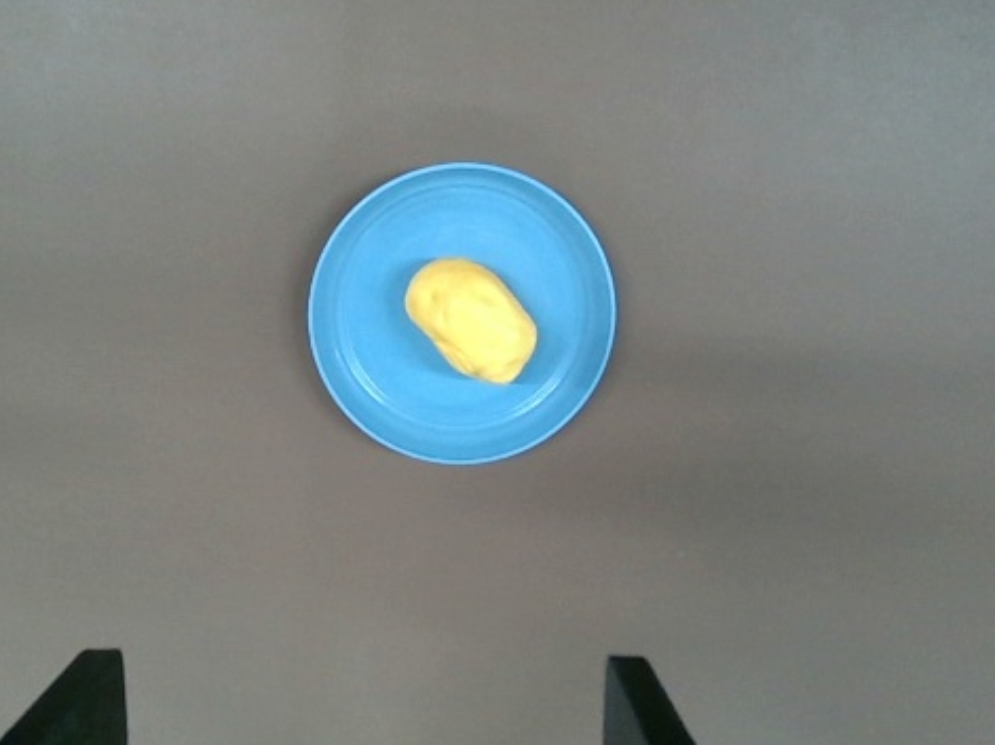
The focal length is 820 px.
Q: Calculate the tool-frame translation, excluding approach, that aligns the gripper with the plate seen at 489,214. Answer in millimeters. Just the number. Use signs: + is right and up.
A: [+55, +121]
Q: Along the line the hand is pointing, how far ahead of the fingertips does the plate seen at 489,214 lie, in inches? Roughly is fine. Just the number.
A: 15
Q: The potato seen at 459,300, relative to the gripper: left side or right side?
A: right
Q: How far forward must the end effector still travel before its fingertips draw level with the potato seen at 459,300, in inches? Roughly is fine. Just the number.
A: 14
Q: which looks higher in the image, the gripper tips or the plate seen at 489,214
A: the plate seen at 489,214
